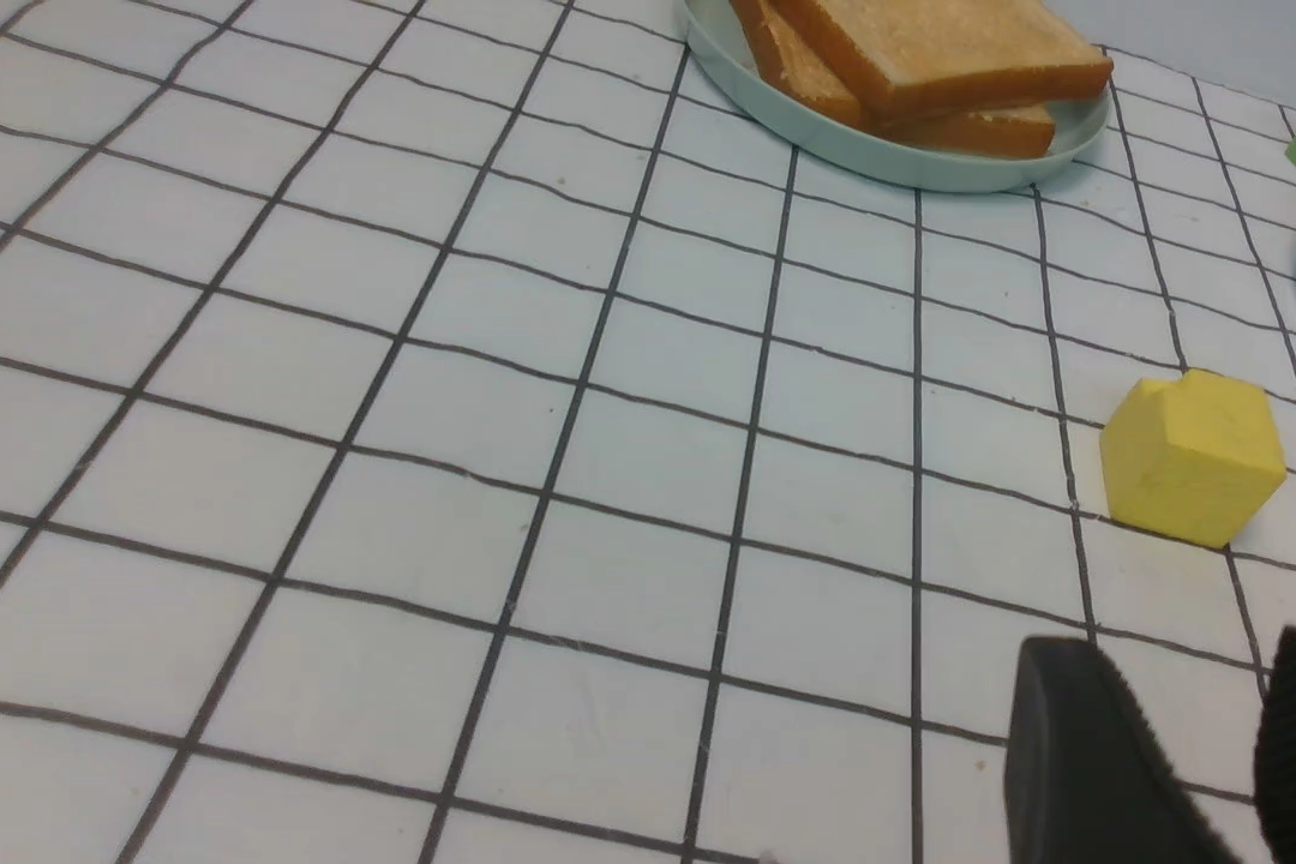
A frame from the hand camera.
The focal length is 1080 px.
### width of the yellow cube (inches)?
Around 2.0in

